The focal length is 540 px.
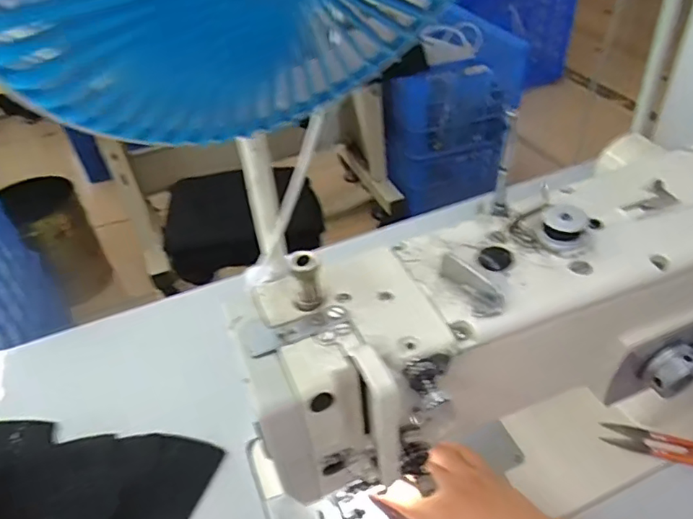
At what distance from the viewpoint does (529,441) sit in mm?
468

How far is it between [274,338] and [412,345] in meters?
0.072

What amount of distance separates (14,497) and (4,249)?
3.547 feet

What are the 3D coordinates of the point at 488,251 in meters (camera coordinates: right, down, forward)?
(0.087, -0.005, 0.325)

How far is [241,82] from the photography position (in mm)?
193

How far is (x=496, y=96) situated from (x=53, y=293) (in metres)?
1.427

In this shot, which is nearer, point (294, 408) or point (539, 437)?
point (294, 408)

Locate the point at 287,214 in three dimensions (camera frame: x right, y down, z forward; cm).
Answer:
(-3.3, -2.5, 31.1)

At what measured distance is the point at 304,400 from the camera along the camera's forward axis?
0.854ft

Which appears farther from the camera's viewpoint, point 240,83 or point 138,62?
point 240,83

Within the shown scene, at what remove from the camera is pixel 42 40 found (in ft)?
0.486

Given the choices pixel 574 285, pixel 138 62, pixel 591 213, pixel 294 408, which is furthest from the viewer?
pixel 591 213

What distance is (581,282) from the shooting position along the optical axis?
0.305 m

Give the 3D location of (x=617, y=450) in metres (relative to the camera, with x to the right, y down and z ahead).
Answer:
(0.239, 0.168, 0.457)

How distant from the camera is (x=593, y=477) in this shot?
17.67 inches

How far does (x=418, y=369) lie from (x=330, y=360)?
45mm

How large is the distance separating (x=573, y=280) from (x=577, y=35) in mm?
2534

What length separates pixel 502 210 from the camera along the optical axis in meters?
0.347

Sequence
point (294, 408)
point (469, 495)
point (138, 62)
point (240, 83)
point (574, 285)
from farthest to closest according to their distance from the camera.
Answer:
point (469, 495) > point (574, 285) > point (294, 408) > point (240, 83) > point (138, 62)

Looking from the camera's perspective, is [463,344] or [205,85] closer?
[205,85]

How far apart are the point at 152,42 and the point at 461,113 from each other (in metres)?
1.606

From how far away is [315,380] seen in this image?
10.35 inches

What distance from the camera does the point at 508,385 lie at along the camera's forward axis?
1.258 feet
